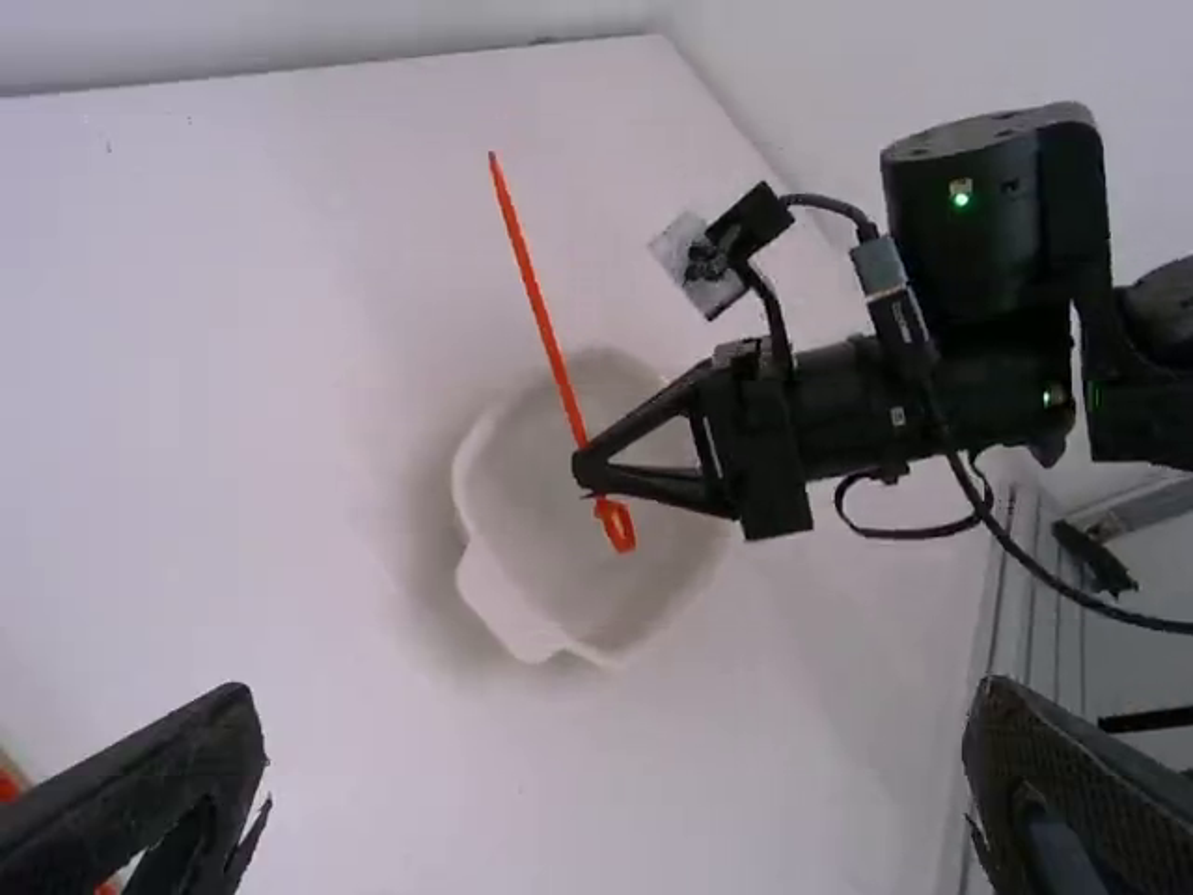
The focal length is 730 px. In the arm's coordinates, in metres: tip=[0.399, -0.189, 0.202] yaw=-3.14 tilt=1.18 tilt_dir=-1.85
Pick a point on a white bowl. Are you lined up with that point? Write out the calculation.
White bowl: pixel (502, 593)
Spot straight below the gripper: (232, 887)
Offset right in the picture ≈ 0.072 m
Offset up in the picture ≈ 0.115 m
Picture right, in the arm's axes = (cos(yaw), sin(yaw)) = (cos(-3.14), sin(-3.14)) = (-1.000, -0.002)
Picture up, in the arm's axes = (-sin(yaw), cos(yaw)) = (0.002, -1.000)
Move = offset right * picture right + offset up * picture up = 0.072 * (-1.000, -0.002) + 0.115 * (0.002, -1.000) = (-0.072, -0.115) m
Target = tip + move = (0.399, -0.189) + (-0.072, -0.115) = (0.327, -0.304) m
Distance to move = sqrt((-0.072)^2 + (-0.115)^2) = 0.136 m
Lined up (within 0.02 m)? 0.136 >= 0.02, so no
